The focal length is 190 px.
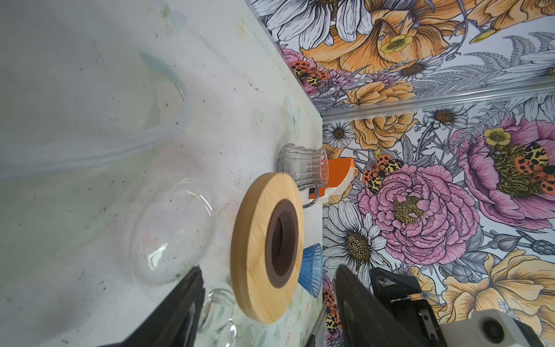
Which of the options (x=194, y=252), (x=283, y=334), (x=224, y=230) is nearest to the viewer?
(x=194, y=252)

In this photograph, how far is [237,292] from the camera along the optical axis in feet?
0.369

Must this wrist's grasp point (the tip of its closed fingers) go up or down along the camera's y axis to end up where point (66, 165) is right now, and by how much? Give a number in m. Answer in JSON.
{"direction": "up", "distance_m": 0.052}

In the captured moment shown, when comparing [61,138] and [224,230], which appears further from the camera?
[224,230]

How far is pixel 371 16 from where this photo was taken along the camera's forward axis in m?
0.403

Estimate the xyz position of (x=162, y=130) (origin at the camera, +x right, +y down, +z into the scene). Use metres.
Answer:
(-0.108, -0.034, 0.195)

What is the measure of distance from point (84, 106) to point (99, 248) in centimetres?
9.9

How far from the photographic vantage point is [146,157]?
18.1cm

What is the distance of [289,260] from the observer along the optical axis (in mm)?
163

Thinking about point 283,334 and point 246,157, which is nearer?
point 246,157

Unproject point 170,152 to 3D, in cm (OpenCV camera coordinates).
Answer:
(-10.4, -1.4, 20.3)

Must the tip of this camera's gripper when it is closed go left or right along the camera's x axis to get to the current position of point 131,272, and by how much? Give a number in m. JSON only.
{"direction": "left", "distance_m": 0.118}

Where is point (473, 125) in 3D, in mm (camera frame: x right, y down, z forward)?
(695, -131, 666)

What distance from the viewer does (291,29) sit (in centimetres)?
44.1

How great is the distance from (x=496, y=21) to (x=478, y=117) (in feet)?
1.198

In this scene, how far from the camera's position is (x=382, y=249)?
74.6 centimetres

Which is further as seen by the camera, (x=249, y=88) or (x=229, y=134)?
(x=249, y=88)

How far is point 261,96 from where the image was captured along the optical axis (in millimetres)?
375

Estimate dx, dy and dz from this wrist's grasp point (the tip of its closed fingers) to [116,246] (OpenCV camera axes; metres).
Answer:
(-0.124, 0.010, 0.064)

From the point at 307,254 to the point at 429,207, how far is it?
0.581 meters

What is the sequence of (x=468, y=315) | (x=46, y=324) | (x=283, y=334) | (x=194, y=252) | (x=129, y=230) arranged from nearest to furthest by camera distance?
(x=46, y=324) → (x=129, y=230) → (x=194, y=252) → (x=283, y=334) → (x=468, y=315)

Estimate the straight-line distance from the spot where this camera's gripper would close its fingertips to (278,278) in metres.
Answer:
0.055

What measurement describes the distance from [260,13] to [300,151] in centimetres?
28.0

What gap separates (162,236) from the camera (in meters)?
0.192

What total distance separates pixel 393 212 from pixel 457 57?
0.489 metres

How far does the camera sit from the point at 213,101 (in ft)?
0.849

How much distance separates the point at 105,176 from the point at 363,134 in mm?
860
